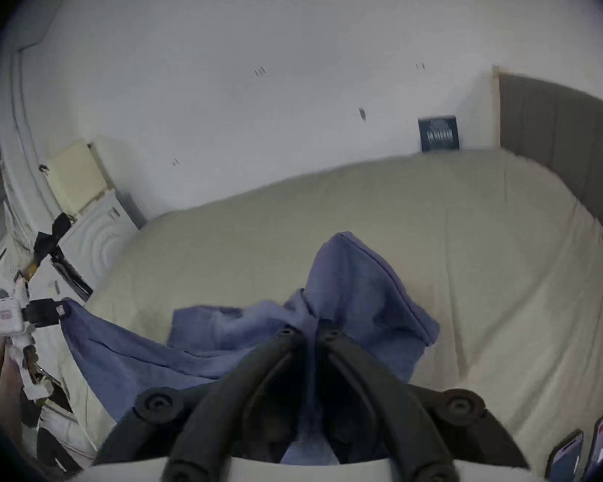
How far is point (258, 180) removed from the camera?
0.961 m

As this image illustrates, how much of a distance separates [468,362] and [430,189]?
441mm

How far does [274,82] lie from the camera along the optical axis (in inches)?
25.85

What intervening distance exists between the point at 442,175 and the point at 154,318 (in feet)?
2.997

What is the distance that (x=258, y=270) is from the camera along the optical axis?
1.546 ft

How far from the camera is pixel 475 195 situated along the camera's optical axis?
39.0cm

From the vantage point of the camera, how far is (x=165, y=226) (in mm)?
996

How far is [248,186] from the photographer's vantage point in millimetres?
994

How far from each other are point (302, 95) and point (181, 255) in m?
0.747

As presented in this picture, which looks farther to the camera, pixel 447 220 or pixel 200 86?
pixel 200 86

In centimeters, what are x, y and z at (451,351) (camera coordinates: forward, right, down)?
(20.8, 19.8, 15.3)

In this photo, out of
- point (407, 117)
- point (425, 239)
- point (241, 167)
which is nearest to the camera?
point (425, 239)

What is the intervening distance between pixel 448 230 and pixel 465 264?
3.76 inches

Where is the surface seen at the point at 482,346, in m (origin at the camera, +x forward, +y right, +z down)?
(0.187, 0.242, 0.149)

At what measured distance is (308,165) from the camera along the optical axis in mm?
871

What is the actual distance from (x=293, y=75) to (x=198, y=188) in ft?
2.503

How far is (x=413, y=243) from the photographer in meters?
0.372

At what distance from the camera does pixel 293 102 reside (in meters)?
0.703

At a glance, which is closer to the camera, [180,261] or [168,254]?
[180,261]

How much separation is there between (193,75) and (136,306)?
0.942m

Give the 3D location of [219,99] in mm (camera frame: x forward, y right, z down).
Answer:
(720, -362, -601)

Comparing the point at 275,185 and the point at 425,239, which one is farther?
the point at 275,185

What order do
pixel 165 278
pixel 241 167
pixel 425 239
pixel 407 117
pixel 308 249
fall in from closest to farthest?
1. pixel 425 239
2. pixel 308 249
3. pixel 165 278
4. pixel 407 117
5. pixel 241 167
